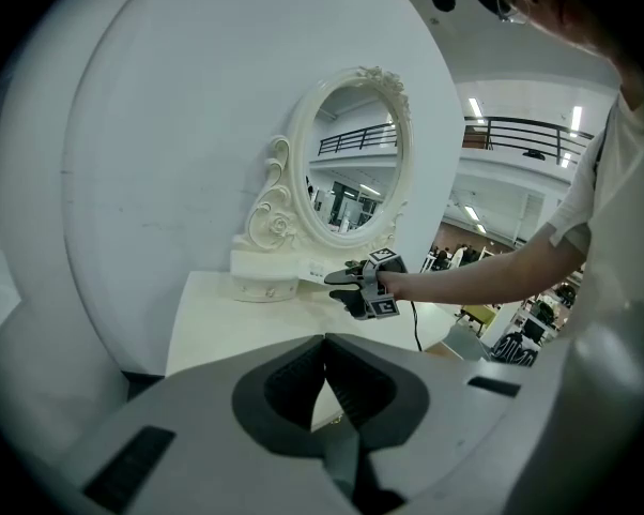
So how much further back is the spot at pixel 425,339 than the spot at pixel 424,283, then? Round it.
approximately 15 centimeters

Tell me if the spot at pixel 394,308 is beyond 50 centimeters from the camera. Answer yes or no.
no

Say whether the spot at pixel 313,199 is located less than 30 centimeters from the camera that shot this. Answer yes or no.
no

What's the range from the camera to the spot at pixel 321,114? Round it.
approximately 41 centimeters

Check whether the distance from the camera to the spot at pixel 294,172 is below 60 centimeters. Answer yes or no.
yes

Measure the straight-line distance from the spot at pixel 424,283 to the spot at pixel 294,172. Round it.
approximately 41 centimeters

